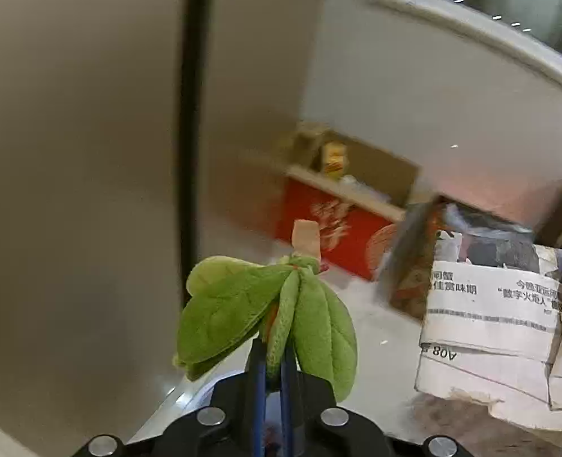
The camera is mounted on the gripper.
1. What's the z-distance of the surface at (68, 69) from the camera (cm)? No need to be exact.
It's about 27 centimetres away.
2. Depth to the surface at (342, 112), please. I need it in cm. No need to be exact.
I'd estimate 123 centimetres.
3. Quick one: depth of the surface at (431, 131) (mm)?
Roughly 1109 millimetres.
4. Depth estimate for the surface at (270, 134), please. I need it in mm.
Depth: 776 millimetres.
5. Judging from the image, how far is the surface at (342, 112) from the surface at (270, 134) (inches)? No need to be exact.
The distance is about 22 inches.
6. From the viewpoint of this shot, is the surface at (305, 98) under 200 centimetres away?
yep
